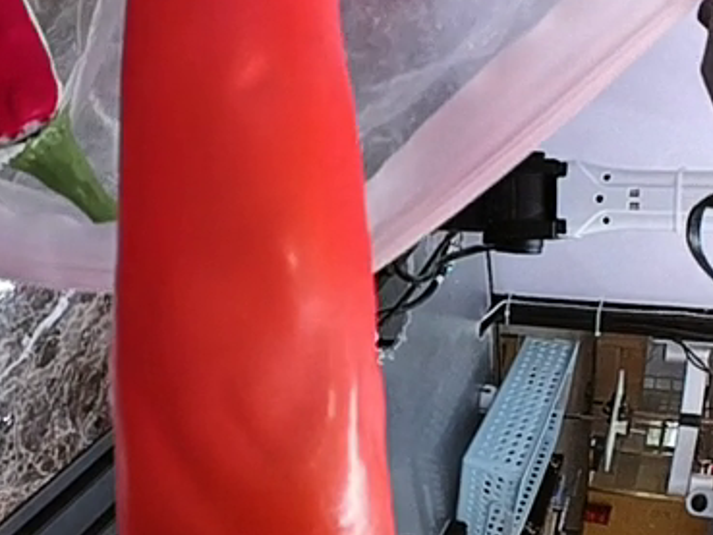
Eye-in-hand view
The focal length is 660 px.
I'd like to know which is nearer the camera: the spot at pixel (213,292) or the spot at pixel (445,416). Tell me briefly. The spot at pixel (213,292), I think.
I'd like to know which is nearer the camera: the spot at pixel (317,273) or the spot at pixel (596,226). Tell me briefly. The spot at pixel (317,273), I think.
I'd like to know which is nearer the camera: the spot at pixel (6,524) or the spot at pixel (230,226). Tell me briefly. The spot at pixel (230,226), I think.
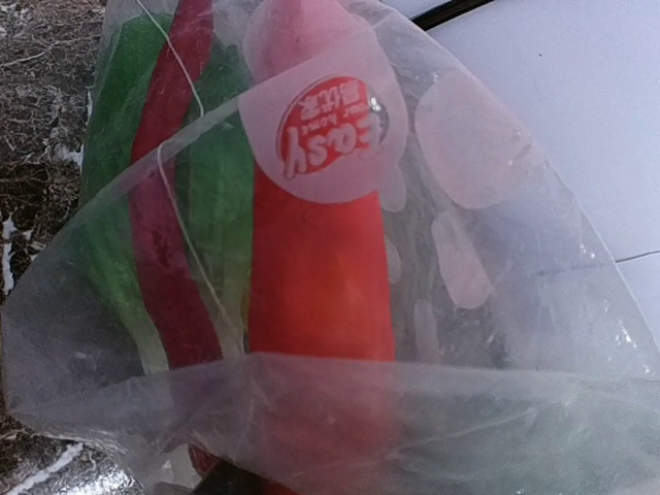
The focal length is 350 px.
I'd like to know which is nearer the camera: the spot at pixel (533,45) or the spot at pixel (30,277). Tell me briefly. The spot at pixel (30,277), I think.
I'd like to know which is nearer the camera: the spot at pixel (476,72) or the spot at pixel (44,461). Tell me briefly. The spot at pixel (44,461), I think.
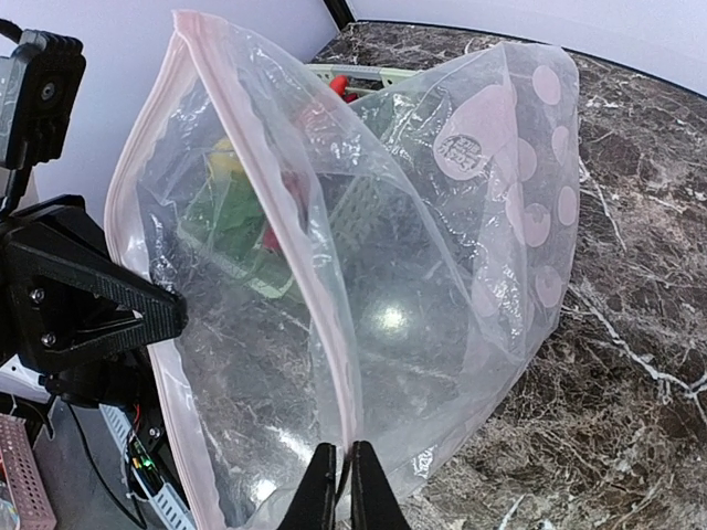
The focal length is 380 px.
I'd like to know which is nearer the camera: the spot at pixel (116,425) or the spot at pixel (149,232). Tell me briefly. The spot at pixel (149,232), I think.
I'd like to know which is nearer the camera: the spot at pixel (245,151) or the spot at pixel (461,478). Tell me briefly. The spot at pixel (245,151), I think.
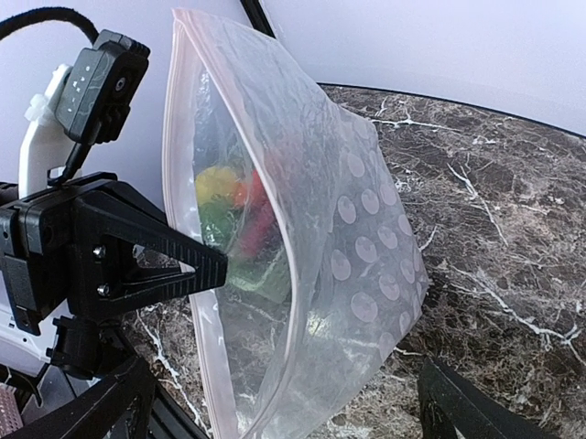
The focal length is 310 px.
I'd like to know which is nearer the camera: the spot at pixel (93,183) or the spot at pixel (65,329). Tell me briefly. The spot at pixel (93,183), I think.
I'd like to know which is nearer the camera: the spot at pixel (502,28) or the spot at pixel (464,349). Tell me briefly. The spot at pixel (464,349), I think.
